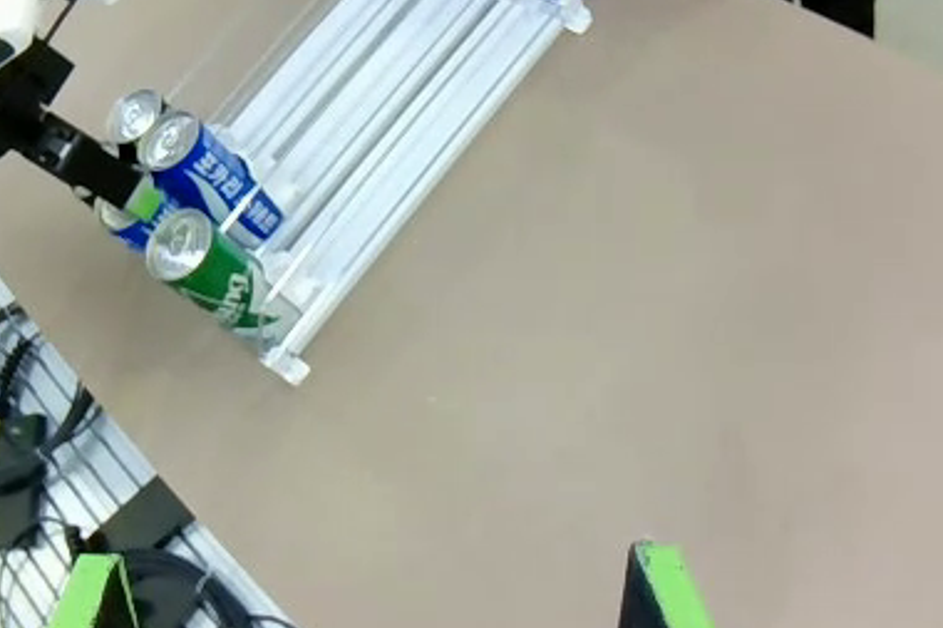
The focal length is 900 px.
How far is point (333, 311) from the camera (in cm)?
68.5
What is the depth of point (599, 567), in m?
0.536
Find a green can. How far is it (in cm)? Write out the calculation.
Position in the image: (189, 256)
Edge pixels: (199, 303), (244, 254)
Apparent span = sqrt((244 - 199)^2 + (303 - 254)^2) = 67 px
Physical span: about 4.5 cm
Distance = focal length * physical span / apparent span = 900 * 4.5 / 67 = 60.4 cm
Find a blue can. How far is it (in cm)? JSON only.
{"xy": [202, 174], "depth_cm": 63.5}
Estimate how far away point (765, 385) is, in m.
0.541
